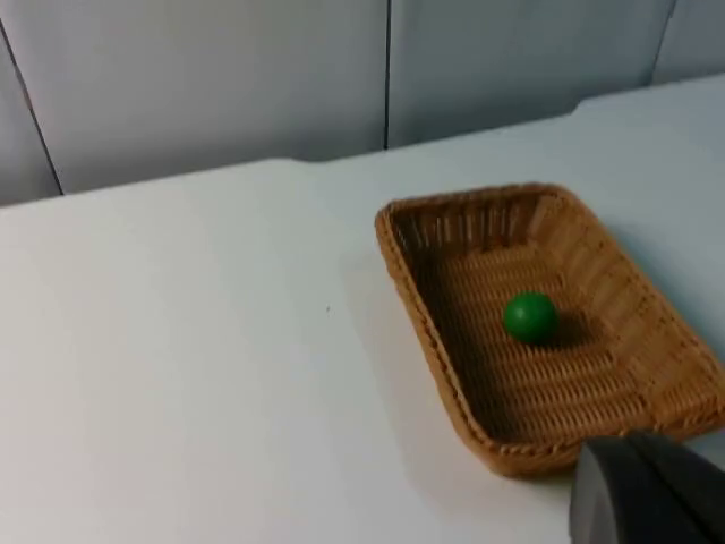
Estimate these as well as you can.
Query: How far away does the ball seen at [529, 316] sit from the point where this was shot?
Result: Roughly 559 mm from the viewpoint.
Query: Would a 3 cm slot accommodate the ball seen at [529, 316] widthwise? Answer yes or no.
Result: no
